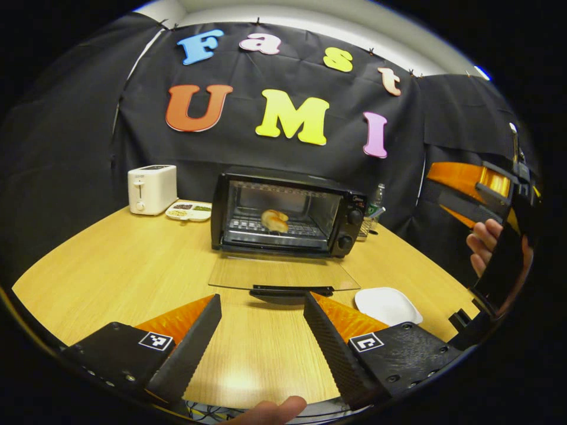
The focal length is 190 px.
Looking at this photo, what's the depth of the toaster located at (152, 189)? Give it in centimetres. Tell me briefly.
Its depth is about 45.0 centimetres.
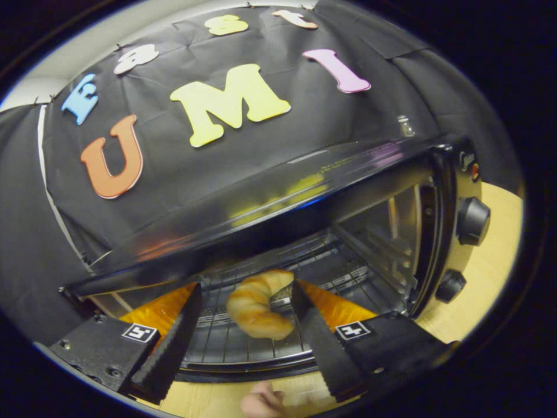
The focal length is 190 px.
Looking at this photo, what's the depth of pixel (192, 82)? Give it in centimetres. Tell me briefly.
Its depth is about 47.2 centimetres.
